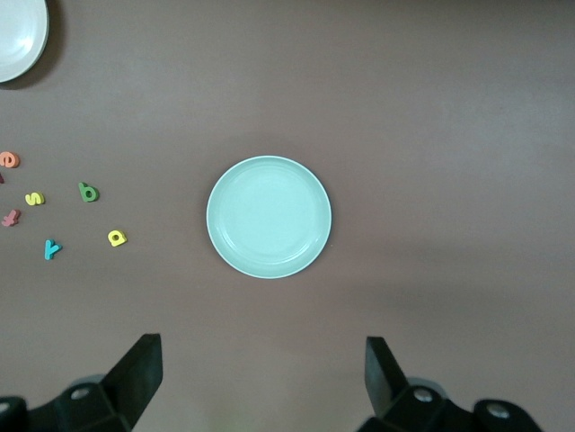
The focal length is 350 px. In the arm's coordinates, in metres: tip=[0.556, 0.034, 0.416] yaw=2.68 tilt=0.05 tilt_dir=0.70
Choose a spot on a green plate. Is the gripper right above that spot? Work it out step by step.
Green plate: pixel (268, 217)
Going straight down, the gripper lands at: (285, 213)
Gap right in the picture ≈ -0.029 m
Gap up in the picture ≈ -0.005 m
Picture right, in the arm's axes = (cos(yaw), sin(yaw)) = (cos(2.68), sin(2.68)) = (-0.895, 0.445)
Picture up, in the arm's axes = (-sin(yaw), cos(yaw)) = (-0.445, -0.895)
Move = gap right × picture right + gap up × picture up = -0.029 × (-0.895, 0.445) + (-0.005) × (-0.445, -0.895) = (0.028, -0.008) m
New position = tip + move = (0.556, 0.034) + (0.028, -0.008) = (0.584, 0.026) m
Distance to move = √(0.028² + (-0.008)²) = 0.029 m
Lined up (within 0.02 m)? 0.029 ≥ 0.02, so no
